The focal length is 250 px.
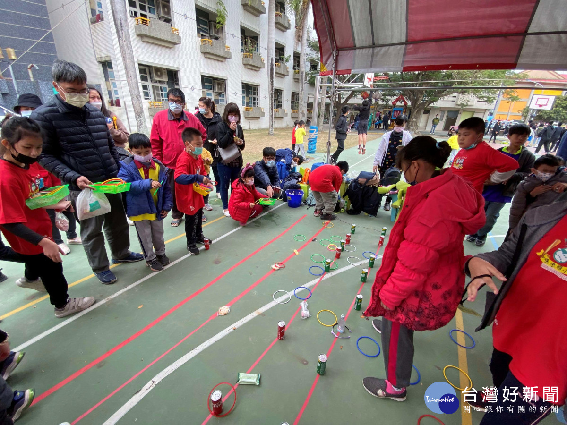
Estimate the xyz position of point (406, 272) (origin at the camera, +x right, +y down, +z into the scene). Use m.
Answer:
(0.68, 0.33, 1.37)

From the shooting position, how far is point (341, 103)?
1036 inches

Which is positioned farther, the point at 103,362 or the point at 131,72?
the point at 131,72

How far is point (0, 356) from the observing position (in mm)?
1860

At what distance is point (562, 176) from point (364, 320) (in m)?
2.74

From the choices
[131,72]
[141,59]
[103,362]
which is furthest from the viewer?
[141,59]

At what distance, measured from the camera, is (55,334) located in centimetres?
236

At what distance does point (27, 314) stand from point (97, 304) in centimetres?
63

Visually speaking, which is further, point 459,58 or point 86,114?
point 459,58

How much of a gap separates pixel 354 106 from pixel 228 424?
11.3m

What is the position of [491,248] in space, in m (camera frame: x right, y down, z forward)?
(3.58, 0.61, 4.21)

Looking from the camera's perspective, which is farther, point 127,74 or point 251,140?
point 251,140

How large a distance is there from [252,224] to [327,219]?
1.53m

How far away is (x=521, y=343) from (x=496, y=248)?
12.9ft

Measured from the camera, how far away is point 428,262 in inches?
51.3

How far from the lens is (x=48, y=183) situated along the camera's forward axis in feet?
9.29

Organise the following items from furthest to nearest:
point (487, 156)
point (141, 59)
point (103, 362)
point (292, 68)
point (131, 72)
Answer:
point (292, 68) > point (141, 59) > point (131, 72) > point (487, 156) > point (103, 362)

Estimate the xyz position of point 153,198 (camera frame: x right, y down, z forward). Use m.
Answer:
(-1.61, -0.18, 3.05)

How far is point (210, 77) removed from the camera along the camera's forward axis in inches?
671

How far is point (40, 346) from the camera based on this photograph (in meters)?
2.23

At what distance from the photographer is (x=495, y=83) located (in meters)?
20.3

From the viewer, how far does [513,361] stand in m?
1.25

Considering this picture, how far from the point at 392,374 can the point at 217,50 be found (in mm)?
18974
